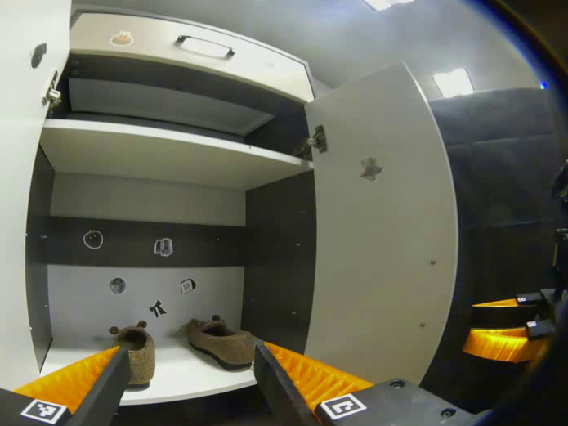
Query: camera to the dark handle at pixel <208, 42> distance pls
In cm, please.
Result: 38.9 centimeters
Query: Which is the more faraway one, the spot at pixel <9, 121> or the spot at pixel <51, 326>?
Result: the spot at pixel <51, 326>
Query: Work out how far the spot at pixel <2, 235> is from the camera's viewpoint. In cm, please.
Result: 12.7 centimeters
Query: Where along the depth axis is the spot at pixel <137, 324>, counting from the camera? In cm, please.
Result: 48.0 centimeters
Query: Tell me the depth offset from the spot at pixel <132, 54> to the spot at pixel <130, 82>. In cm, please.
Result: 7.0 centimeters
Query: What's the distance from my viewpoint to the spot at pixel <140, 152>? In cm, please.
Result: 37.2 centimeters
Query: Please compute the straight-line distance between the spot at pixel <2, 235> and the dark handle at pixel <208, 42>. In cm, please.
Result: 48.9 centimeters
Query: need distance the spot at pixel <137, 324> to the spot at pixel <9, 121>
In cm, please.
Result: 55.0 centimeters
